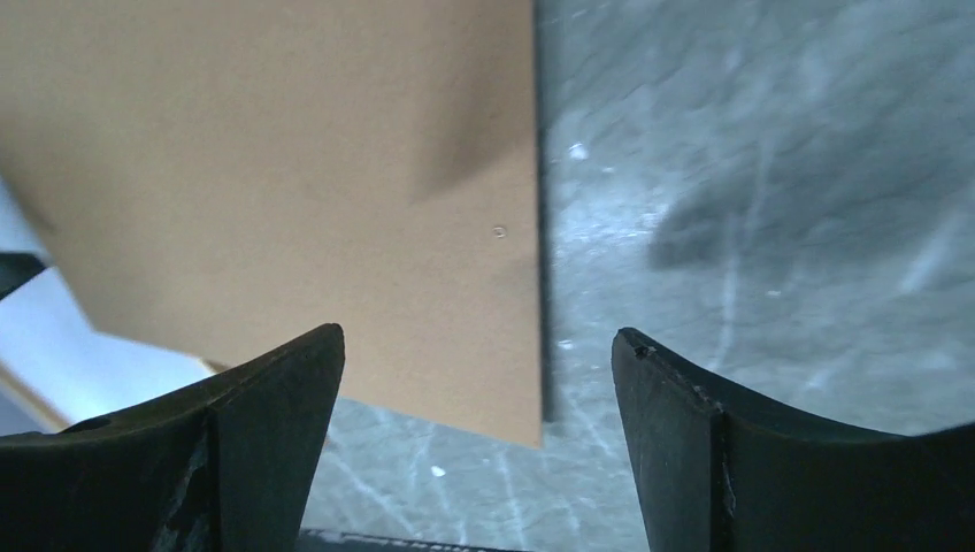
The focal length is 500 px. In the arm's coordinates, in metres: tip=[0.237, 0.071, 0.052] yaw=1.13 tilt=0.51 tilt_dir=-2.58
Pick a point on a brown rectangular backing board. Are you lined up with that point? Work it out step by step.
Brown rectangular backing board: at (269, 152)
Spot straight below the gripper: (532, 263)
Gap right in the picture: about -0.112 m
Gap up in the picture: about 0.027 m
Picture right, in the arm's axes = (cos(yaw), sin(yaw)) = (cos(1.13), sin(1.13)) = (0.427, 0.904)
Picture up, in the arm's axes = (-sin(yaw), cos(yaw)) = (-0.904, 0.427)
Move = gap right * picture right + gap up * picture up = -0.112 * (0.427, 0.904) + 0.027 * (-0.904, 0.427) = (-0.072, -0.090) m
Goal = tip + move = (0.237, 0.071) + (-0.072, -0.090) = (0.165, -0.019) m
Distance to move = sqrt((-0.072)^2 + (-0.090)^2) = 0.115 m
Lined up (within 0.02 m)? 0.115 >= 0.02, so no
